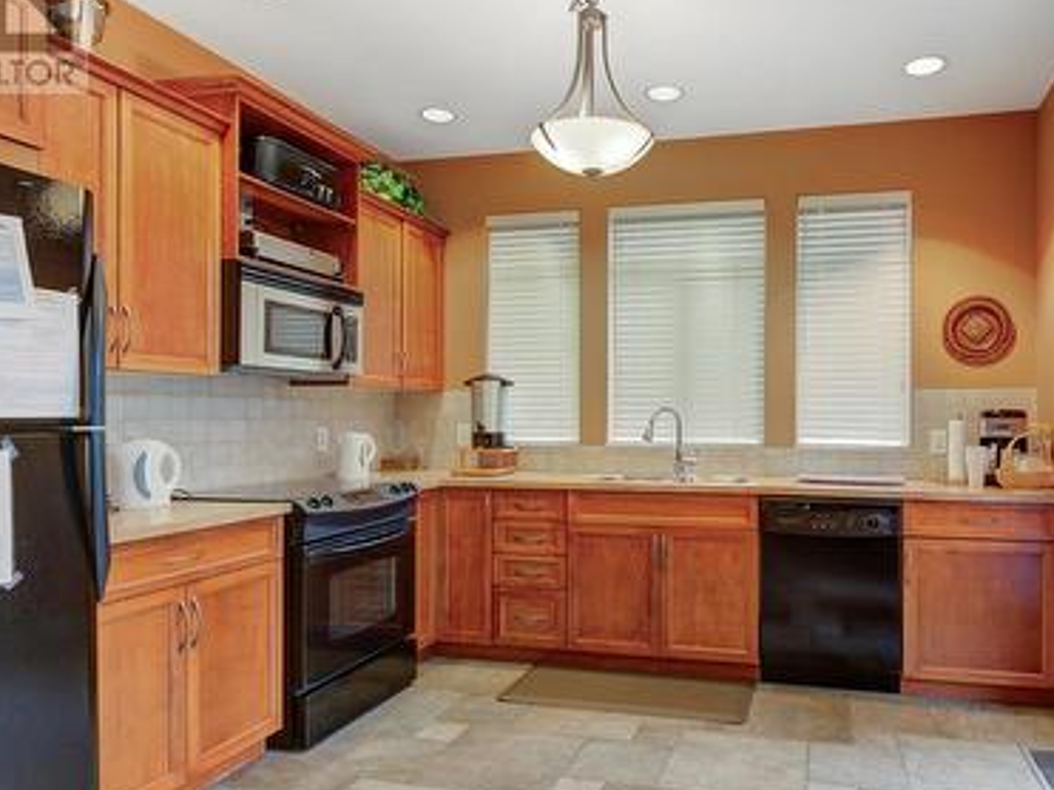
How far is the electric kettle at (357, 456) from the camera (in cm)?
375.8
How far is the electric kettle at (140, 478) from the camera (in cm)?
262.7
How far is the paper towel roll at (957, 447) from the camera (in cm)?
376.8
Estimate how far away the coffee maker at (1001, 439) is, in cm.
369.9
